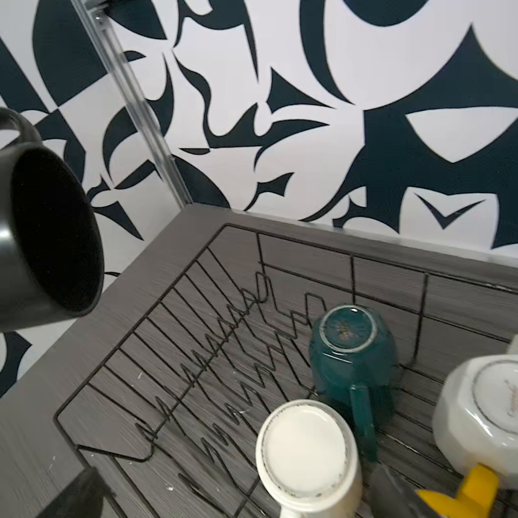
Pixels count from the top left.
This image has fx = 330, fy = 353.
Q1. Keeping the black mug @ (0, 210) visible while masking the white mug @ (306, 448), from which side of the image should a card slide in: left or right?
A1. right

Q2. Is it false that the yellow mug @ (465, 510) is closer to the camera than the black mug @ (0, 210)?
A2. yes

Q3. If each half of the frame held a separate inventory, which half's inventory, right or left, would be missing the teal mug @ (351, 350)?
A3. left

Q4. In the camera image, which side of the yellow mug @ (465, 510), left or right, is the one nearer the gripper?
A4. left

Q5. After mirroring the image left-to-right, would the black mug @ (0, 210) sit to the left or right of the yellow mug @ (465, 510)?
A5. right

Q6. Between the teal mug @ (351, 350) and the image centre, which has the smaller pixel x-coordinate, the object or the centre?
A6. the centre

